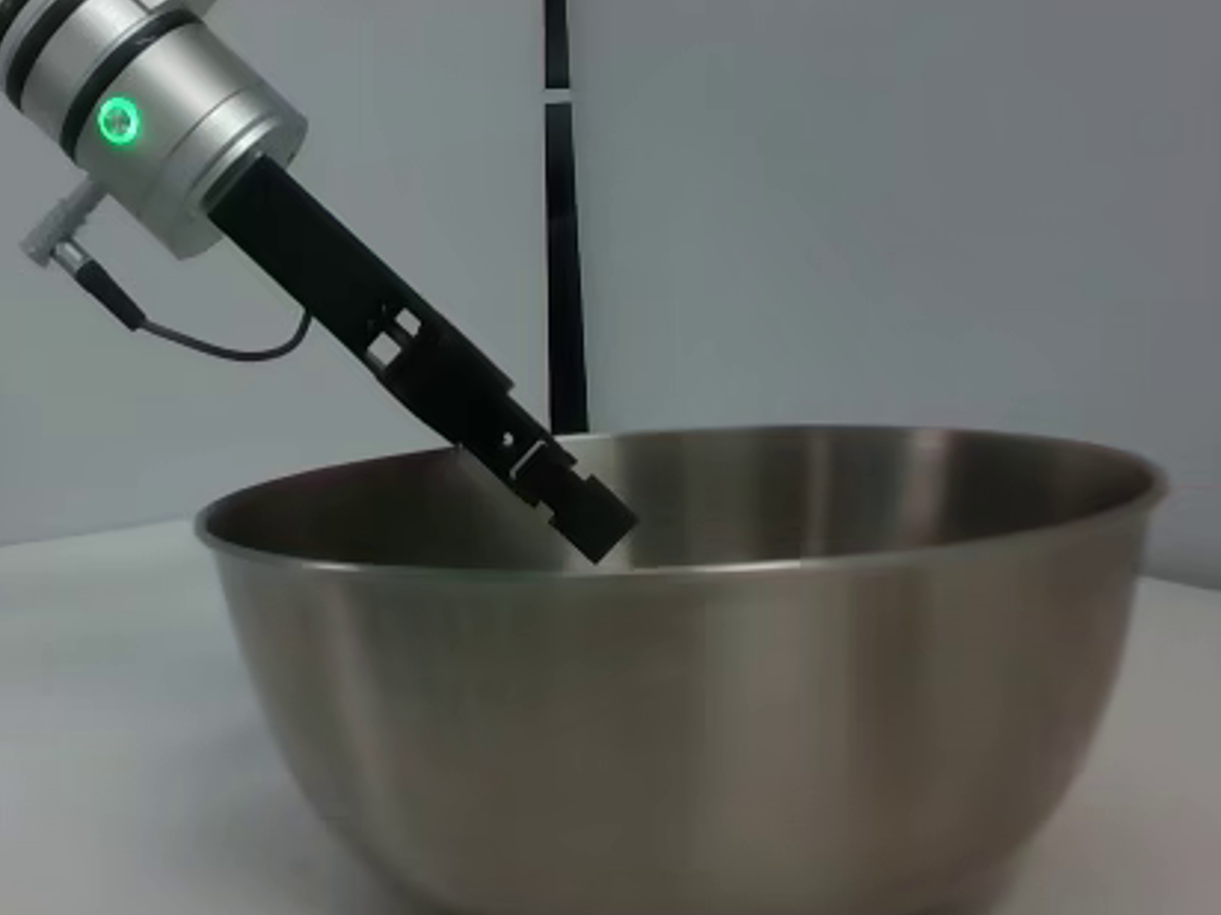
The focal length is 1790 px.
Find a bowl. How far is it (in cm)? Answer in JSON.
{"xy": [709, 676], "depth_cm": 35.8}
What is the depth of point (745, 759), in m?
0.364
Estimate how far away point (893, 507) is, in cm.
52.0
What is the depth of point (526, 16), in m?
1.013
